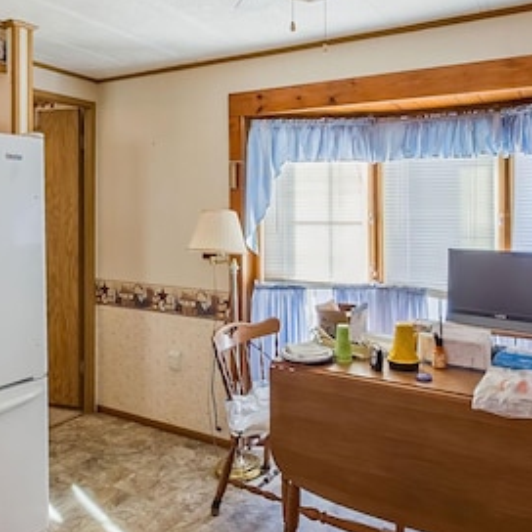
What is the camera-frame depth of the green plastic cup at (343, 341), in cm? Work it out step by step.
Edges: (341, 323), (344, 365)
Actual size across the line of sight: about 17.4 cm
Size in the image = sqrt((344 - 341)^2 + (365 - 323)^2) = 42 px
Focal length: about 540 px
Distance from the camera = focal length * actual size / size in the image = 540 * 17.4 / 42 = 223.7 cm
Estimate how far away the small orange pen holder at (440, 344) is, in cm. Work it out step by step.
Edges: (440, 320), (440, 369)
Actual size across the line of sight: about 19.4 cm
Size in the image = 369 - 320 = 49 px
Distance from the camera = focal length * actual size / size in the image = 540 * 19.4 / 49 = 213.8 cm
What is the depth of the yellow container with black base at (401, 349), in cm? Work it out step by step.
Edges: (403, 321), (403, 371)
Actual size across the line of sight: about 20.0 cm
Size in the image = 371 - 321 = 50 px
Distance from the camera = focal length * actual size / size in the image = 540 * 20.0 / 50 = 216.0 cm
